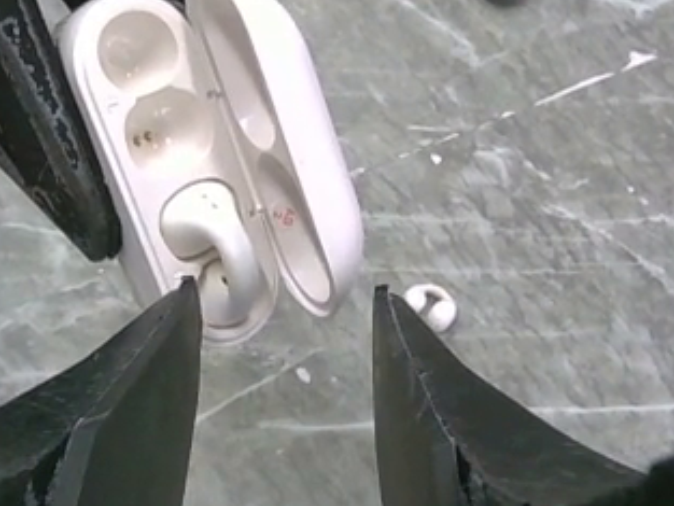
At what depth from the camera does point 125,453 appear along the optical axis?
0.10 metres

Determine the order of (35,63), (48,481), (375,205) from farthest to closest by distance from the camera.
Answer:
1. (375,205)
2. (35,63)
3. (48,481)

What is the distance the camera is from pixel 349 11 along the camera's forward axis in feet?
1.58

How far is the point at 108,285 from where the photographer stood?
15.88 inches

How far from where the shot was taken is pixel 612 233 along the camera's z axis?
487 mm

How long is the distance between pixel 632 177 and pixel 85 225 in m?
0.42

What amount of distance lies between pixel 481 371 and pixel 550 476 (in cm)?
37.5

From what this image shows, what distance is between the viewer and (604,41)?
52.6 centimetres

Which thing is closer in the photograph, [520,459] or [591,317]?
[520,459]

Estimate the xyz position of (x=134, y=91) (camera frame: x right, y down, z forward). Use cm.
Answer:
(-3.5, -2.8, 14.5)

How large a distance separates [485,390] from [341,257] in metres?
0.05

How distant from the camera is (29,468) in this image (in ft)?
0.24

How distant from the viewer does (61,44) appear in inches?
5.57

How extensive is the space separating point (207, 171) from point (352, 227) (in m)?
0.03

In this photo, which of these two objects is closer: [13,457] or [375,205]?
[13,457]

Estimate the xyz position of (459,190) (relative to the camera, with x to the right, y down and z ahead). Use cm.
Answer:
(6.7, -3.5, 46.9)

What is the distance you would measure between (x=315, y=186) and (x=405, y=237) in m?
0.31

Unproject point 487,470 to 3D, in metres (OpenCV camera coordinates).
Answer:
(0.013, 0.019, 0.075)

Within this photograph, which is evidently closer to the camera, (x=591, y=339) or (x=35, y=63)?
(x=35, y=63)

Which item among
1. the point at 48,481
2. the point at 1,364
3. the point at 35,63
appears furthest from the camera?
the point at 1,364

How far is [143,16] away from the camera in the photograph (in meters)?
0.14

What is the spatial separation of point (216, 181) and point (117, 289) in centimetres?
27.0

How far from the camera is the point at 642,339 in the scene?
47.2 cm
